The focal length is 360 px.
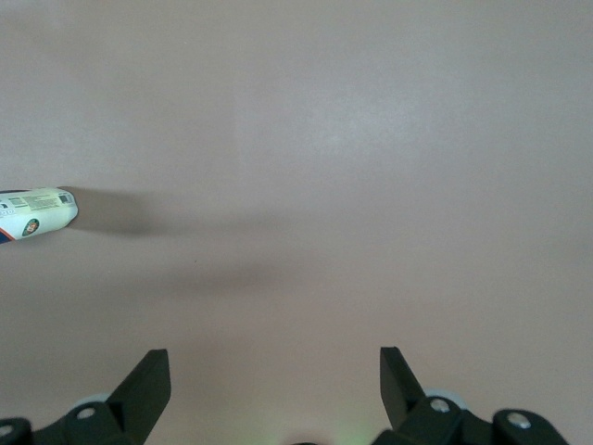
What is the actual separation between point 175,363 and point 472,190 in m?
0.63

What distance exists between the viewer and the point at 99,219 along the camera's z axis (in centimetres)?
63.3

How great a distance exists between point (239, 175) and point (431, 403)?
1.806ft

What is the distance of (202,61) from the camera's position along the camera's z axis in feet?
1.94

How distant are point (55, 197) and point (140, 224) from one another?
136 millimetres

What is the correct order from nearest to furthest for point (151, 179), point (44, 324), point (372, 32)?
point (372, 32) < point (151, 179) < point (44, 324)

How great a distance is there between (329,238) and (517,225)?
336mm

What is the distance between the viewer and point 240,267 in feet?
2.12

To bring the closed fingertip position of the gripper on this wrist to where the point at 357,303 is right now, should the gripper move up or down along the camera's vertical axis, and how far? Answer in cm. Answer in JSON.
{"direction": "down", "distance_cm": 8.7}

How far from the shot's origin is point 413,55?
1.925 ft

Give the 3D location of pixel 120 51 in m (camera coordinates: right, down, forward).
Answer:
(-0.294, -0.285, 0.588)

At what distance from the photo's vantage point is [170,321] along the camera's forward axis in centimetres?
66.4

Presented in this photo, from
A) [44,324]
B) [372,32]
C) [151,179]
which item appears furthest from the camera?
[44,324]

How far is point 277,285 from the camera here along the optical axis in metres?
0.65

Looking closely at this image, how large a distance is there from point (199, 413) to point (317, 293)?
1.102 feet

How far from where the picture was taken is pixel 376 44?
0.58 metres

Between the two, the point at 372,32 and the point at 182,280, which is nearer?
the point at 372,32

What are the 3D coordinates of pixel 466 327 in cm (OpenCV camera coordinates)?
(31.4, 19.4, 66.7)

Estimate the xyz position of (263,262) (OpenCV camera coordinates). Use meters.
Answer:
(-0.063, 0.070, 0.646)

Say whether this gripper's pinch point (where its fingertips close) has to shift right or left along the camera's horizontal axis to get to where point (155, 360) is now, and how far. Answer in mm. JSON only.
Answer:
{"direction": "left", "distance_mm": 50}

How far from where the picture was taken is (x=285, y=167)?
2.026ft

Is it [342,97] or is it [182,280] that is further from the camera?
[182,280]

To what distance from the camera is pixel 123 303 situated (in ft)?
2.16

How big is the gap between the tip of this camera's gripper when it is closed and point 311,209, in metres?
0.47

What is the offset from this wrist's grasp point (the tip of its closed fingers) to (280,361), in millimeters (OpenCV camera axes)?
(-24, 200, 514)

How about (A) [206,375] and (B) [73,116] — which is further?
(A) [206,375]

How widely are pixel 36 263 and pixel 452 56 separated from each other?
81.2cm
